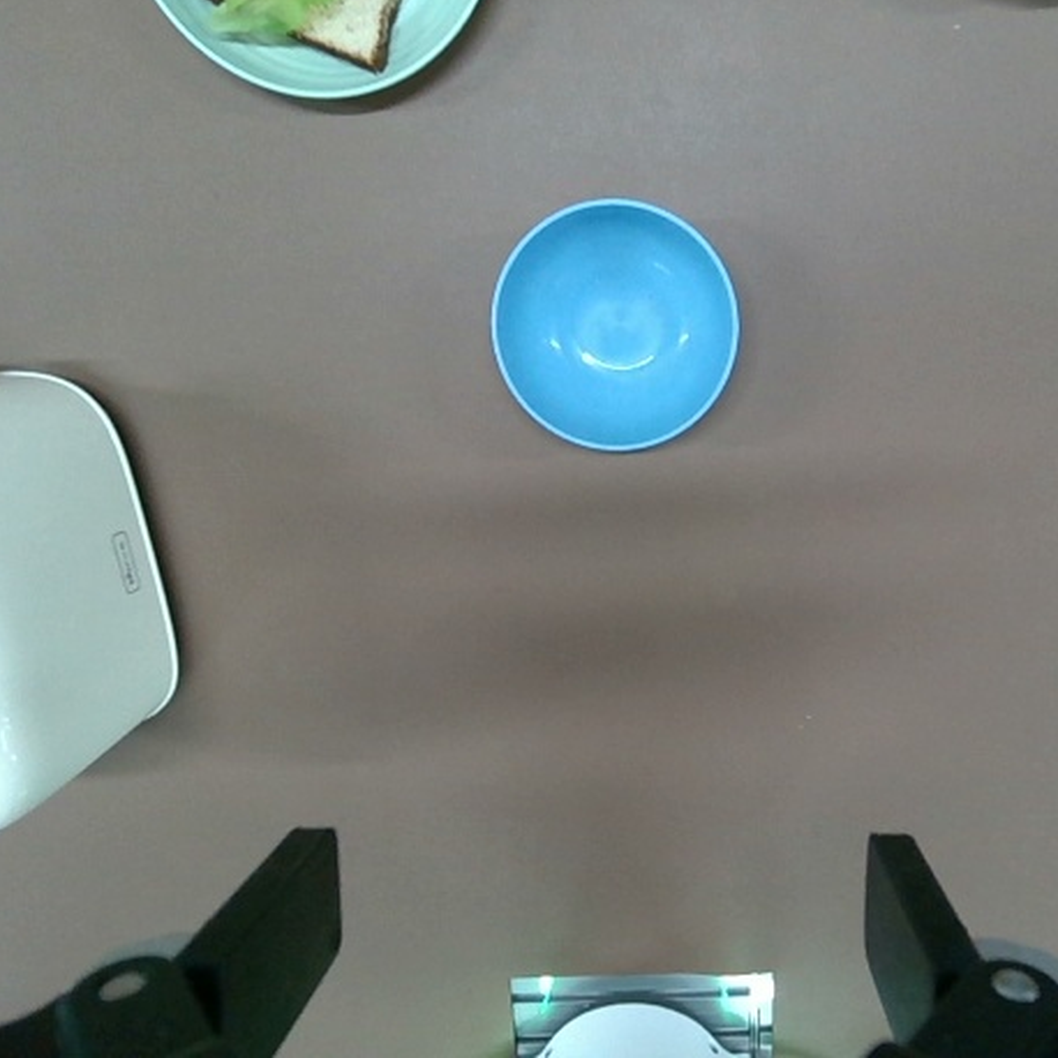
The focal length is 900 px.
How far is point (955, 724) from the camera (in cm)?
61.0
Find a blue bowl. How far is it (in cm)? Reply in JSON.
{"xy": [613, 306], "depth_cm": 52.5}
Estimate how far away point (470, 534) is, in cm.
57.4
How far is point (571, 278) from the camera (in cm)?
51.5
